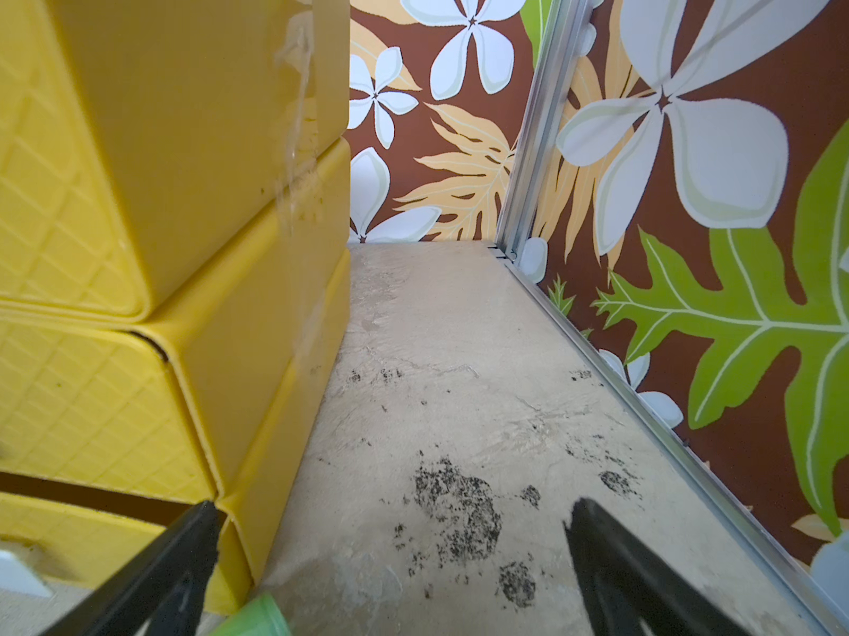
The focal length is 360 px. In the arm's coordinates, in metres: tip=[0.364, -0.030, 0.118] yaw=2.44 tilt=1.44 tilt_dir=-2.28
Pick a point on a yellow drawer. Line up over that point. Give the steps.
Yellow drawer: pixel (74, 117)
Where the gripper would land: below the picture
Gap right in the picture ≈ -0.065 m
Gap up in the picture ≈ 0.022 m
Picture right, in the arm's axes = (cos(yaw), sin(yaw)) = (cos(2.44), sin(2.44)) = (-0.764, 0.645)
Picture up, in the arm's axes = (-sin(yaw), cos(yaw)) = (-0.645, -0.764)
Move = gap right × picture right + gap up × picture up = -0.065 × (-0.764, 0.645) + 0.022 × (-0.645, -0.764) = (0.035, -0.059) m
New position = tip + move = (0.364, -0.030) + (0.035, -0.059) = (0.399, -0.089) m
Distance to move = √(0.035² + (-0.059)²) = 0.069 m
Lined up to begin with (within 0.02 m)? 0.069 ≥ 0.02, so no
